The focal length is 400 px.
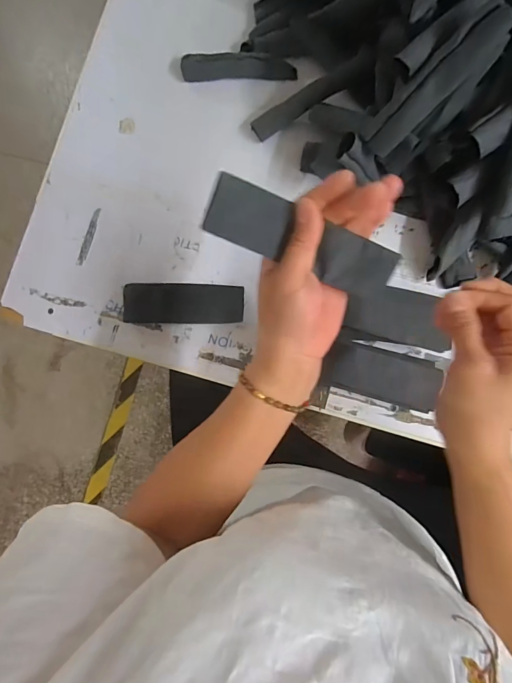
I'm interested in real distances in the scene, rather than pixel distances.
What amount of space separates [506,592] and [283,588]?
0.196 metres

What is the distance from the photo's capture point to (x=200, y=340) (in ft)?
1.630

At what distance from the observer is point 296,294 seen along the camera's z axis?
11.35 inches

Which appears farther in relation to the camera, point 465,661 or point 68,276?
point 68,276

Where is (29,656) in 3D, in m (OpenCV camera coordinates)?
(-0.112, 0.156, 0.197)

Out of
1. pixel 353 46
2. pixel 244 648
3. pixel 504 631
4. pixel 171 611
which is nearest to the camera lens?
pixel 244 648

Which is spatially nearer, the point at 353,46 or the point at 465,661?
the point at 465,661

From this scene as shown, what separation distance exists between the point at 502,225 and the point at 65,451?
1312 millimetres

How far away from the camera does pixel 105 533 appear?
0.287 metres

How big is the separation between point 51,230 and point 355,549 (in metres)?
0.517

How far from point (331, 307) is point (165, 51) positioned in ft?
1.566

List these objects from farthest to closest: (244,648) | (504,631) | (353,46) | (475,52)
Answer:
(353,46) → (475,52) → (504,631) → (244,648)

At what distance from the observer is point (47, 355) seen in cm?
129.0

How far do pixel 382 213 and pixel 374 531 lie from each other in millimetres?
261

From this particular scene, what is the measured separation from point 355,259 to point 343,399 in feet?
0.726

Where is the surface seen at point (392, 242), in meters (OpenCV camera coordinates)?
(0.170, -0.124, 0.495)

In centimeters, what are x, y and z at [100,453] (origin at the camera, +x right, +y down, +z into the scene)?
(-49.5, 35.8, 126.4)

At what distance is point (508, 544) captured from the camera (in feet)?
0.984

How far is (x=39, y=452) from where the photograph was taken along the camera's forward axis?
1.287 metres

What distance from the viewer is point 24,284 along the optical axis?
1.737 ft

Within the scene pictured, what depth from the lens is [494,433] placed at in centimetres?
29.0

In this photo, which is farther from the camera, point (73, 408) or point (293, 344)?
point (73, 408)

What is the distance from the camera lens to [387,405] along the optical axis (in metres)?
0.473
